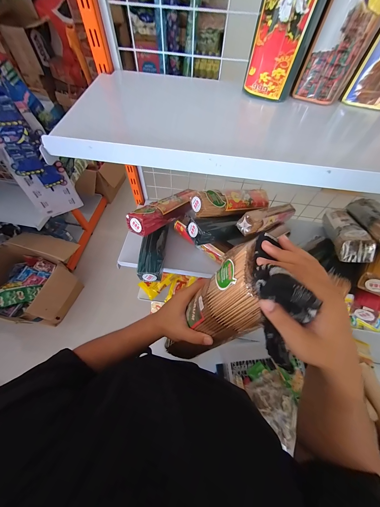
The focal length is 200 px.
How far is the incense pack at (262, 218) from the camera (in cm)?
62.5
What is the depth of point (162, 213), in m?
0.592
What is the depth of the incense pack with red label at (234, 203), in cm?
58.7
